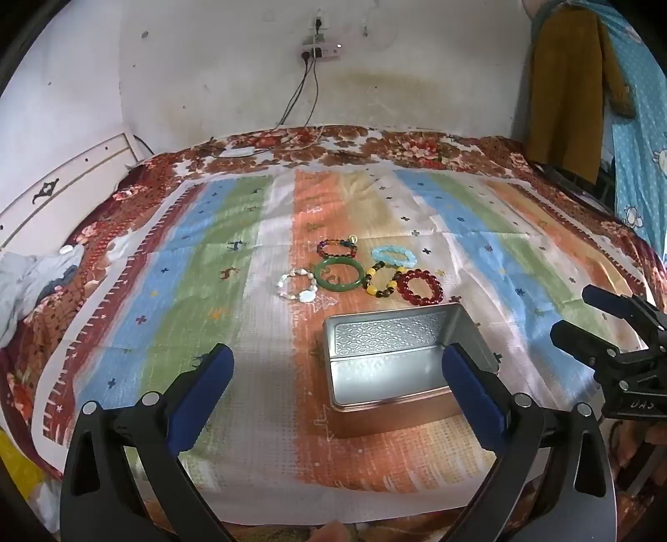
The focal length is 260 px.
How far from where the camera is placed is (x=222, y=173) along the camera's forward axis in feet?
2.498

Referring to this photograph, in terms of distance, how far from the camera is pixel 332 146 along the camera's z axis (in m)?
0.907

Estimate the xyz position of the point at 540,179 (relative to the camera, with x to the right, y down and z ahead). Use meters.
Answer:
(0.936, -0.443, 0.845)

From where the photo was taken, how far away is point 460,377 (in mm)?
88

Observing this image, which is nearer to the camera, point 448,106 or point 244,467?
point 244,467

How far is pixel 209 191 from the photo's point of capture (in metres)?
0.649

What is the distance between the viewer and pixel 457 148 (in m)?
0.959

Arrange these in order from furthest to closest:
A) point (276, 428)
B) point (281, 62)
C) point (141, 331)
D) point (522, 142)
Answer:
point (522, 142) > point (281, 62) > point (141, 331) > point (276, 428)

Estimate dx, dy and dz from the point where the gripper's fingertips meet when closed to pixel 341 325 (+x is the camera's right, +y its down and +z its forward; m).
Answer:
(0.003, 0.010, 0.099)

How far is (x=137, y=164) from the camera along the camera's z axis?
804 millimetres

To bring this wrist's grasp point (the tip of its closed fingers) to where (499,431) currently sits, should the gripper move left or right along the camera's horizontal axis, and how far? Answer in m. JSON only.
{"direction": "right", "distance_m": 0.048}

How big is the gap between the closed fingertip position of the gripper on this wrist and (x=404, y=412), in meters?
0.099

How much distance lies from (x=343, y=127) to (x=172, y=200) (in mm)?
754

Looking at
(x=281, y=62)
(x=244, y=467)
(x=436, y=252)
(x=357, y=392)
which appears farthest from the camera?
(x=281, y=62)

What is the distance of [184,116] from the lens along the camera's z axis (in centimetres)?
84.0

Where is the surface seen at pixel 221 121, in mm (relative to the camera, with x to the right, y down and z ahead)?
(-519, -683, 905)

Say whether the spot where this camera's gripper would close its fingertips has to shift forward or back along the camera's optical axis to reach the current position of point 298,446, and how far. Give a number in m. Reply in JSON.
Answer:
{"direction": "forward", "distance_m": 0.054}

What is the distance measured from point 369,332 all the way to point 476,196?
630 millimetres

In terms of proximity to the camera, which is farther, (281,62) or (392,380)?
(281,62)

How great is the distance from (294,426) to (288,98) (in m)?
1.143

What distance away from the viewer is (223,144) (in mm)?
920

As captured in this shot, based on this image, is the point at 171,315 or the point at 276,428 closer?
the point at 276,428

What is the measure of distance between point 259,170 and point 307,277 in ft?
1.868

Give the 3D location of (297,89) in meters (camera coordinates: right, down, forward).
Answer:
(-0.171, -0.792, 0.869)

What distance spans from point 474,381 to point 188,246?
1.631 ft

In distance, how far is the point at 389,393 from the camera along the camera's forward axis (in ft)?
0.754

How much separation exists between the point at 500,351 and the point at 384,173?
0.635 meters
